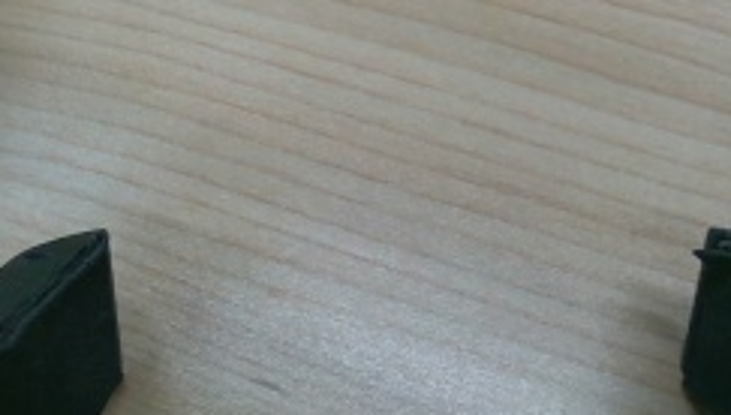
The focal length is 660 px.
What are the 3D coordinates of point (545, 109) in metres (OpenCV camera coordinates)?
(0.033, -0.018, 0.121)

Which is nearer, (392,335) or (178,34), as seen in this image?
(392,335)

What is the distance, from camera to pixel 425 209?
4.40 inches

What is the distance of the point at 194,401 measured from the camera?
0.10m

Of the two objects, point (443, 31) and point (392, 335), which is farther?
point (443, 31)

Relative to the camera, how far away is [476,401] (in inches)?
3.85

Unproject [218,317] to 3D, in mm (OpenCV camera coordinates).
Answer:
(-24, 17, 103)

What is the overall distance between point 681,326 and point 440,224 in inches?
1.60

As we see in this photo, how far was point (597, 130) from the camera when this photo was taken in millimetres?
119

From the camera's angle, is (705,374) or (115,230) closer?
(705,374)

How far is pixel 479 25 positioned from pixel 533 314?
5.9 cm

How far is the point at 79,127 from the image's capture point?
11.9 centimetres

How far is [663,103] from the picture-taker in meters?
0.12

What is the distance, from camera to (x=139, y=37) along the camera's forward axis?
0.420ft

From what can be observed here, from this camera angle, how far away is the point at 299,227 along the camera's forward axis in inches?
4.34

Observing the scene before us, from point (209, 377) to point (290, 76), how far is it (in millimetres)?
57

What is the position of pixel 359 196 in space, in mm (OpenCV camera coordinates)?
(-1, -2, 113)

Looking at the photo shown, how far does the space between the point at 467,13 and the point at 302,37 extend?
1.30 inches

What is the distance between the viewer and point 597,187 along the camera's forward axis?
0.373ft
